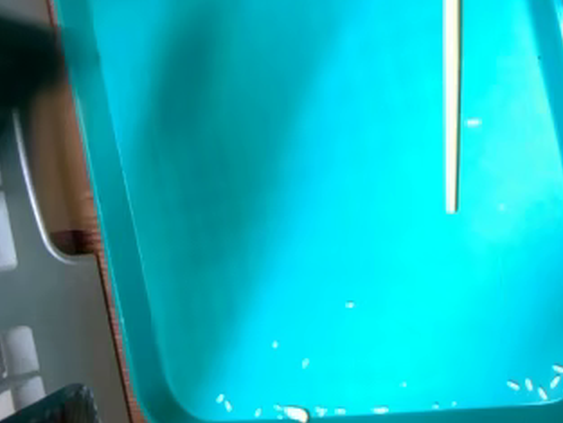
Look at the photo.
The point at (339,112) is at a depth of 31 cm.
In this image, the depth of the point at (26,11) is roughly 42 cm.
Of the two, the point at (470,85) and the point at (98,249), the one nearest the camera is the point at (470,85).
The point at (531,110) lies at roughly 25 cm from the camera.
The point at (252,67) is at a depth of 34 cm.
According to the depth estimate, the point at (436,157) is 28 cm from the camera.
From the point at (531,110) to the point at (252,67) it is 16 cm.
